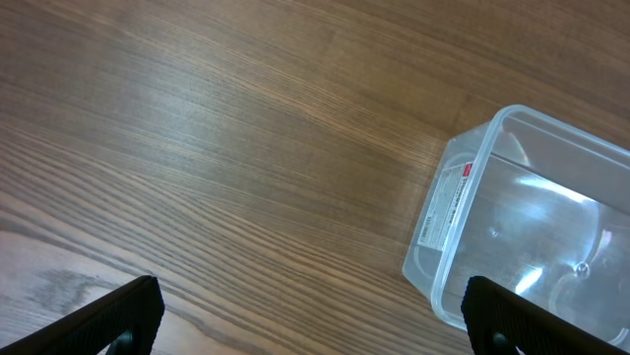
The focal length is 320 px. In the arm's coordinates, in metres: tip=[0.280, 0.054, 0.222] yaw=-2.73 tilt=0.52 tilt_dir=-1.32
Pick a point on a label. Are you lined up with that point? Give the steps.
Label: at (454, 177)
Where the gripper would land: (292, 225)
Offset right in the image ≈ 0.139 m
Offset up in the image ≈ 0.048 m
Image right, in the arm's axes = (cos(yaw), sin(yaw)) = (cos(-2.73), sin(-2.73)) = (-0.916, -0.400)
Image up, in the arm's axes = (-sin(yaw), cos(yaw)) = (0.400, -0.916)
Move = offset right * image right + offset up * image up = 0.139 * (-0.916, -0.400) + 0.048 * (0.400, -0.916) = (-0.108, -0.100) m
New position = tip + move = (0.280, 0.054) + (-0.108, -0.100) = (0.172, -0.046) m
Distance to move = sqrt((-0.108)^2 + (-0.100)^2) = 0.147 m
Lined up (within 0.02 m)? 0.147 >= 0.02, so no
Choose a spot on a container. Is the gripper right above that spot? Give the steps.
Container: at (524, 222)
Where the gripper would land: (292, 225)
Offset right in the image ≈ 0.260 m
Offset up in the image ≈ 0.003 m
Image right, in the arm's axes = (cos(yaw), sin(yaw)) = (cos(-2.73), sin(-2.73)) = (-0.916, -0.400)
Image up, in the arm's axes = (-sin(yaw), cos(yaw)) = (0.400, -0.916)
Move = offset right * image right + offset up * image up = 0.260 * (-0.916, -0.400) + 0.003 * (0.400, -0.916) = (-0.237, -0.107) m
New position = tip + move = (0.280, 0.054) + (-0.237, -0.107) = (0.043, -0.053) m
Distance to move = sqrt((-0.237)^2 + (-0.107)^2) = 0.260 m
Lined up (within 0.02 m)? 0.260 >= 0.02, so no
